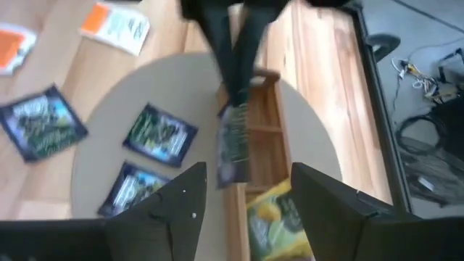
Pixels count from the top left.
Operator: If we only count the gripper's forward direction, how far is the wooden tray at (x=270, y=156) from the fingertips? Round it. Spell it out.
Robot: Twenty centimetres
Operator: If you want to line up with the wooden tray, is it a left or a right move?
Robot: Right
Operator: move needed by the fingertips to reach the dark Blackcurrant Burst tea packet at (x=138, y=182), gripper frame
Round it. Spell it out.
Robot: Left twelve centimetres / down nine centimetres / forward fourteen centimetres
